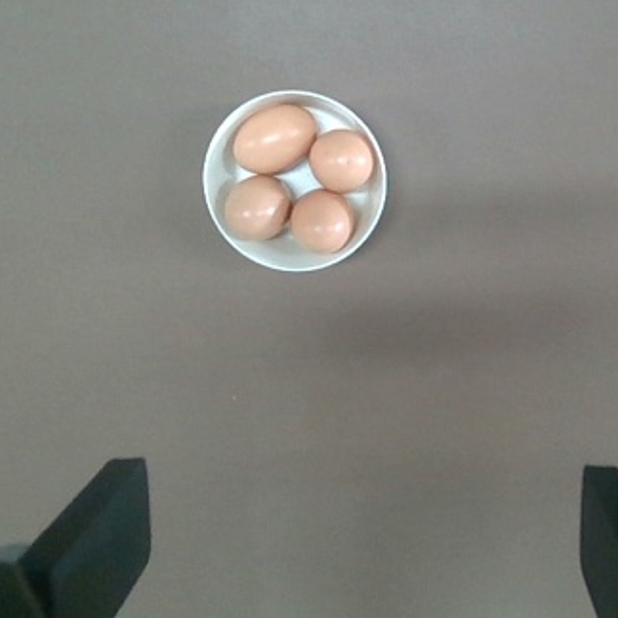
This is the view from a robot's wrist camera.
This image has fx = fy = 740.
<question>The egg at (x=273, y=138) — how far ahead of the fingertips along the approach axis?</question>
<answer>33.1 centimetres</answer>
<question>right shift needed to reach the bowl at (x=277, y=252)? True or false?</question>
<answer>false</answer>
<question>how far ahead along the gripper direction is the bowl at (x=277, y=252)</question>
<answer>33.7 centimetres</answer>
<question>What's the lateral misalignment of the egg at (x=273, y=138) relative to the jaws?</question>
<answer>8.2 centimetres to the left</answer>
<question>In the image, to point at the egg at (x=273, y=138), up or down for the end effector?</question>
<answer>up</answer>
